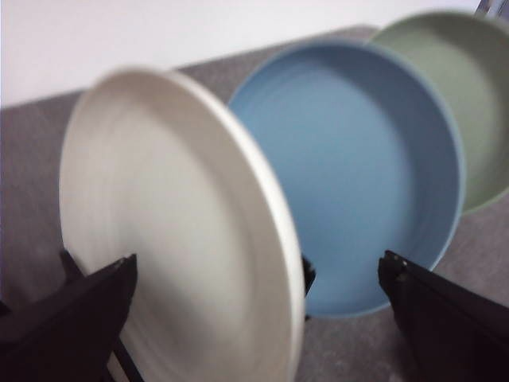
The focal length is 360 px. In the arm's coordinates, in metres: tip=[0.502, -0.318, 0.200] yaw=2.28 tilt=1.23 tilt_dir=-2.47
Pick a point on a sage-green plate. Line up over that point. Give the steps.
Sage-green plate: pixel (456, 49)
Spot straight below the gripper: (248, 356)
Gap right in the image ≈ 0.184 m
Gap up in the image ≈ 0.271 m
Image right, in the arm's axes = (cos(yaw), sin(yaw)) = (cos(2.28), sin(2.28)) = (-0.651, 0.759)
Image up, in the arm's axes = (-sin(yaw), cos(yaw)) = (-0.759, -0.651)
Move = gap right × image right + gap up × image up = 0.184 × (-0.651, 0.759) + 0.271 × (-0.759, -0.651) = (-0.325, -0.037) m
Target = tip + move = (0.502, -0.318) + (-0.325, -0.037) = (0.177, -0.355) m
Length of the move = √((-0.325)² + (-0.037)²) = 0.327 m
Already lined up (within 0.02 m)? 0.327 ≥ 0.02, so no
